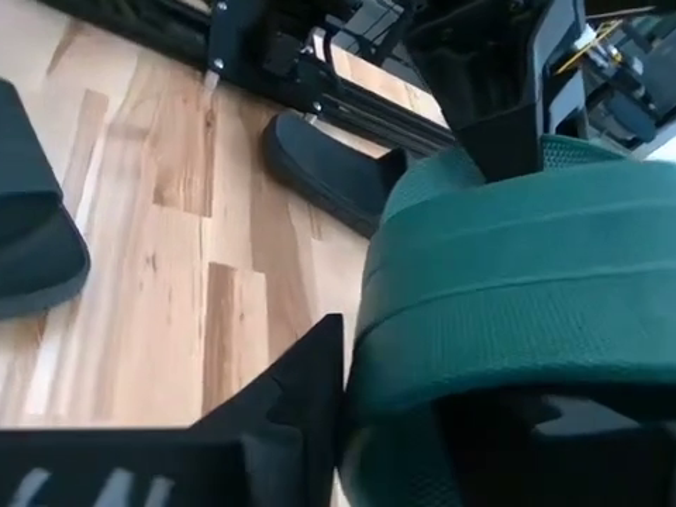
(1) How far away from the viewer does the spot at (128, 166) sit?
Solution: 34cm.
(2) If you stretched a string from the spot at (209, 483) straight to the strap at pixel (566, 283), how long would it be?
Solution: 6cm.
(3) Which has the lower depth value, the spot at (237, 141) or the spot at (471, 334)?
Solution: The spot at (471, 334).
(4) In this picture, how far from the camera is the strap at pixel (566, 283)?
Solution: 8cm.
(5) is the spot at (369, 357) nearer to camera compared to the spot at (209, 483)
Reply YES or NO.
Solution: NO.
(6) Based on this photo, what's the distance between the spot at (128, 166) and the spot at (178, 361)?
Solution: 16cm.
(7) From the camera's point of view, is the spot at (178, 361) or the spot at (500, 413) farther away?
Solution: The spot at (178, 361).
